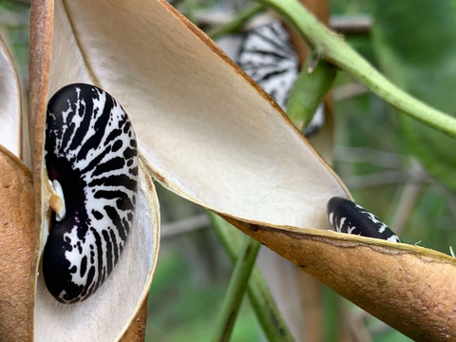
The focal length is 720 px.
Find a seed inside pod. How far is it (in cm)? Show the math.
Location: (86, 190)
Opposite edges: (81, 300), (92, 85)
Size in the image = √((92 - 81)² + (300 - 85)²) = 215 px
True size ≈ 2.0 cm
Distance from the camera = focal length × true size / size in the image = 720 × 2.0 / 215 = 6.7 cm
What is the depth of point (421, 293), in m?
0.060
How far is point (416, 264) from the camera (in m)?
0.060
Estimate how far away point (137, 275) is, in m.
0.068
